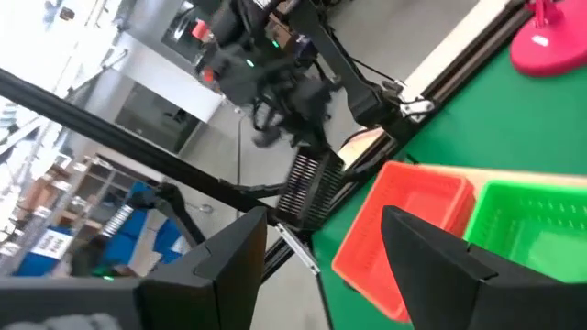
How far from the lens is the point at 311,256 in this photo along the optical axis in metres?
0.728

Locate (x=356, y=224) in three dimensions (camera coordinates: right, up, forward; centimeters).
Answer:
(7.7, -7.1, 36.9)

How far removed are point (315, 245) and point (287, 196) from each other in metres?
0.228

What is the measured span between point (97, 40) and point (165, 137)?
1689 millimetres

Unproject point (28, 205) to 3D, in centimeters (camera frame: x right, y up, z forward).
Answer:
(-256.4, -37.2, 283.1)

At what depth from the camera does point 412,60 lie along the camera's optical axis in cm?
219.5

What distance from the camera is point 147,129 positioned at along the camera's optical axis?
16.422ft

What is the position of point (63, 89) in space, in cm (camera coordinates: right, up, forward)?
(-303.6, 102.5, 385.9)

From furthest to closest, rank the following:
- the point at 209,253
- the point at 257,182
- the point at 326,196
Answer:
the point at 257,182 > the point at 326,196 > the point at 209,253

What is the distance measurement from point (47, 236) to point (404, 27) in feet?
11.679

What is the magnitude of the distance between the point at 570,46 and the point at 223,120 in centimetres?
525.6

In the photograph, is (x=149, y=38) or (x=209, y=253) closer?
(x=209, y=253)

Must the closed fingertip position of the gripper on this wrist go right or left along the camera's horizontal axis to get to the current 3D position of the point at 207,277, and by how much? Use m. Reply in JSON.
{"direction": "left", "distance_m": 0.027}

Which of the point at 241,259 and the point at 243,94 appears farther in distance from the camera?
the point at 243,94

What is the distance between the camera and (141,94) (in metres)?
4.824

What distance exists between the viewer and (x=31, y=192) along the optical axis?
9.486 ft

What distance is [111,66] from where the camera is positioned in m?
4.530

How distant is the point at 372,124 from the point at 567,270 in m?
0.440

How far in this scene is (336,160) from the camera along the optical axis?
0.551m

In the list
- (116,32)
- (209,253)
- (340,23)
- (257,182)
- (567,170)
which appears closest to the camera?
(209,253)

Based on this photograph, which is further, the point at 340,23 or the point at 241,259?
the point at 340,23

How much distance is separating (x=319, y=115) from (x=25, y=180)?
410.9 centimetres

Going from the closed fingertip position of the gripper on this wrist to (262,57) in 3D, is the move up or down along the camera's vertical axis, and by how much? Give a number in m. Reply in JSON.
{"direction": "up", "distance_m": 0.175}

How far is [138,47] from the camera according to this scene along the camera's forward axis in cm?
458.7

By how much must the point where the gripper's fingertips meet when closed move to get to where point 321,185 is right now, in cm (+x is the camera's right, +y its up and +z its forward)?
(4.1, -1.6, 45.4)

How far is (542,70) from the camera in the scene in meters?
0.487

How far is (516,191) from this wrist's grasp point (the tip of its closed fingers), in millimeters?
223
